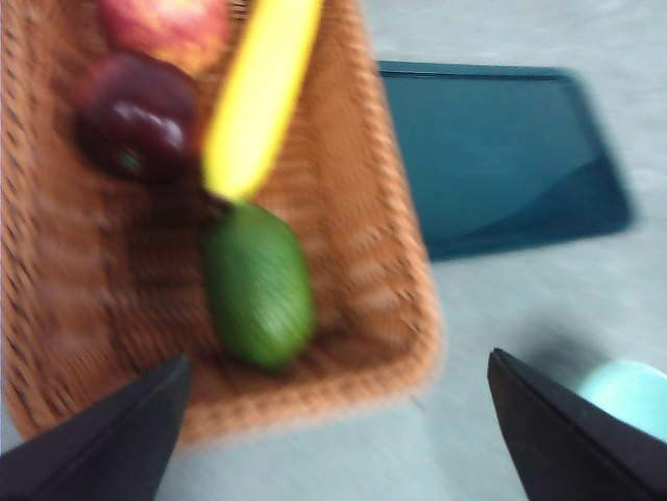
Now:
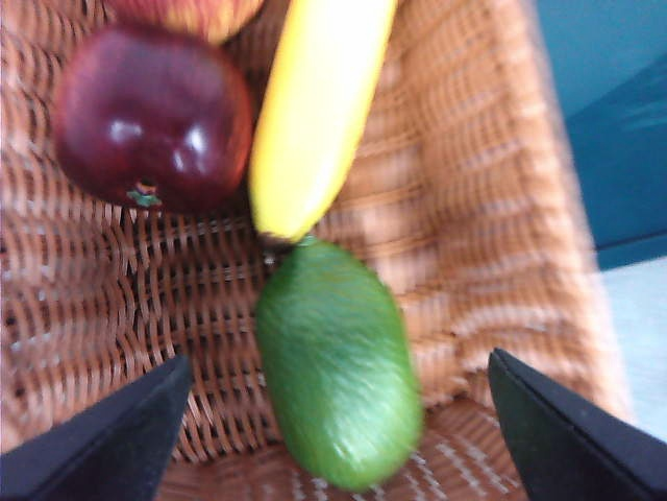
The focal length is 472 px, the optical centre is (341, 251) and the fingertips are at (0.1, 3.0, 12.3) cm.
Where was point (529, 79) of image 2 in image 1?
[379, 122]
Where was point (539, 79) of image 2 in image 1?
[385, 125]
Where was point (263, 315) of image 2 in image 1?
[208, 246]
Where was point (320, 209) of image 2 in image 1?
[251, 184]
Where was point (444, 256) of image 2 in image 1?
[331, 236]
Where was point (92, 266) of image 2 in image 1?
[78, 213]
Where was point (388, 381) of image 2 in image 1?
[293, 291]
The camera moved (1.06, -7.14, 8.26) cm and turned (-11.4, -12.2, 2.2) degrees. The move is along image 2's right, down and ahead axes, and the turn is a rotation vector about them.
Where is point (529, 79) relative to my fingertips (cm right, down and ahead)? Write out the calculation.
In image 1: (379, 122)
Lens distortion: small
With the camera's turn undone = (379, 122) rotated by (11.4, 12.2, -2.2) degrees = (484, 2)
Disparity in y = 2 - 79 = -77 px
Pixels from centre = 2 - 251 = -249 px
Depth = (focal length * move down - pixels from centre * move ahead) / disparity = (472 * (-7.14) - (-249) * 8.26) / (-77) = (-3370.08 - (-2056.74)) / (-77) = -1313.34 / (-77) = 17.1 cm
Right of the camera = (x - centre x) * depth / focal length = (529 - 341) * 17.1 / 472 = 6.8 cm
Down from the camera = (y - centre y) * depth / focal length = (79 - 251) * 17.1 / 472 = -6.2 cm
Offset = (right, down, depth) - fingertips = (6.8, -6.2, 17.1) - (0.1, 3.0, 12.3) = (6.7, -9.2, 4.8) cm
Would the fingertips close on that exact spot? no
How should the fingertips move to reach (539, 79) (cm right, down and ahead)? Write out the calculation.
In image 1: (385, 125)
Lens distortion: small
With the camera's turn undone = (385, 125) rotated by (11.4, 12.2, -2.2) degrees = (491, 4)
Disparity in y = 4 - 79 = -75 px
Pixels from centre = 4 - 251 = -247 px
Depth = (focal length * move down - pixels from centre * move ahead) / disparity = (472 * (-7.14) - (-247) * 8.26) / (-75) = (-3370.08 - (-2040.22)) / (-75) = -1329.86 / (-75) = 17.7 cm
Right of the camera = (x - centre x) * depth / focal length = (539 - 341) * 17.7 / 472 = 7.4 cm
Down from the camera = (y - centre y) * depth / focal length = (79 - 251) * 17.7 / 472 = -6.5 cm
Offset = (right, down, depth) - fingertips = (7.4, -6.5, 17.7) - (0.1, 3.0, 12.3) = (7.3, -9.5, 5.4) cm
Would the fingertips close on that exact spot? no
